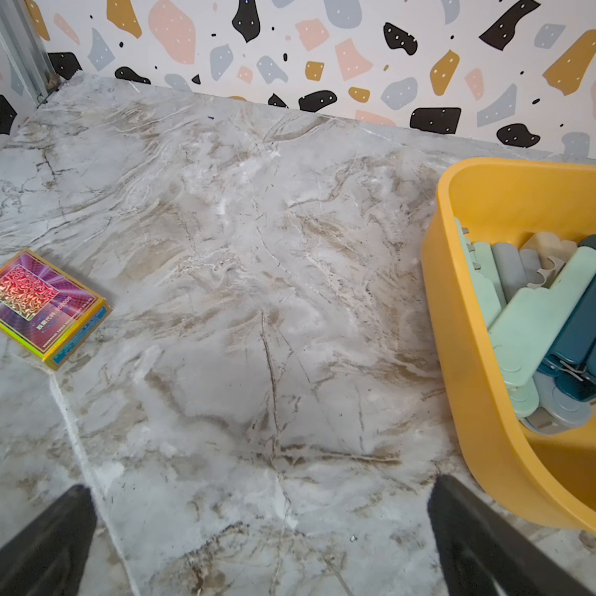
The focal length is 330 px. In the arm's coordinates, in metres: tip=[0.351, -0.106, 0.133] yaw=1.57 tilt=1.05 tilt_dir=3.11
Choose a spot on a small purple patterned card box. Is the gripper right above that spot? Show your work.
Small purple patterned card box: pixel (36, 304)
Where the gripper would land: (244, 523)
Error right in the image ≈ -0.158 m
Error up in the image ≈ 0.132 m
Image right, in the arm's axes = (cos(yaw), sin(yaw)) = (cos(1.57), sin(1.57)) = (0.001, 1.000)
Image up, in the arm's axes = (-sin(yaw), cos(yaw)) = (-1.000, 0.001)
Move = error right × image right + error up × image up = -0.158 × (0.001, 1.000) + 0.132 × (-1.000, 0.001) = (-0.132, -0.158) m
Target = tip + move = (0.351, -0.106) + (-0.132, -0.158) = (0.219, -0.264) m
Length of the move = √((-0.132)² + (-0.158)²) = 0.206 m
Lined up (within 0.02 m)? 0.206 ≥ 0.02, so no
